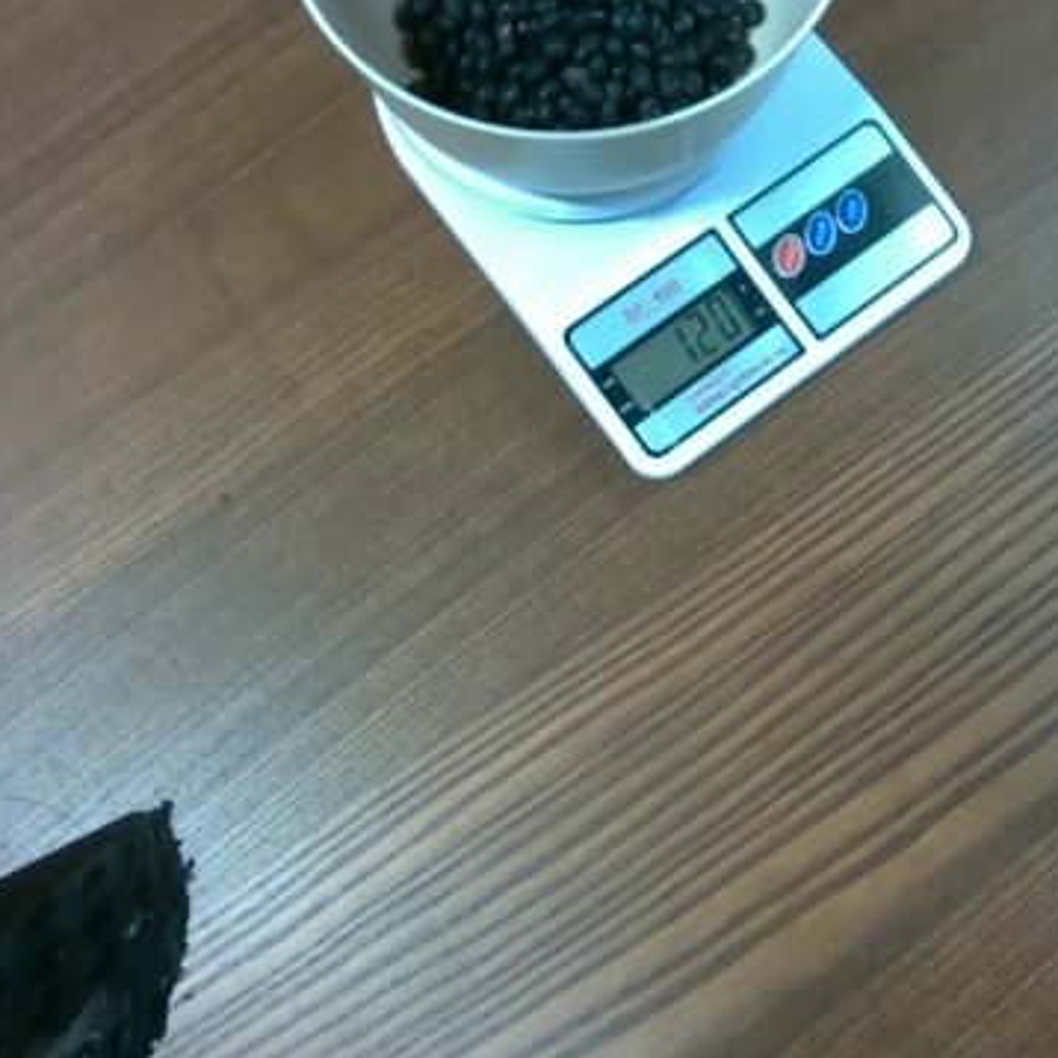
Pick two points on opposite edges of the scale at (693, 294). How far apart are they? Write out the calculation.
Actual size ≈ 15.0 cm
Opposite edges: (511, 306), (838, 62)
Apparent size = √((838 − 511)² + (306 − 62)²) = 408 px
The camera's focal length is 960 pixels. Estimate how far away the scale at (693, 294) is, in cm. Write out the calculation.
Distance = focal length × actual size ÷ apparent size = 960 × 15.0 ÷ 408 = 35.3 cm
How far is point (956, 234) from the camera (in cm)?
34.4
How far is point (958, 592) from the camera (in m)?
0.340
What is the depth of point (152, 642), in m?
0.334
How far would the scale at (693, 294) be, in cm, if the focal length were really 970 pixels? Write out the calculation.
Distance = focal length × actual size ÷ apparent size = 970 × 15.0 ÷ 408 = 35.7 cm
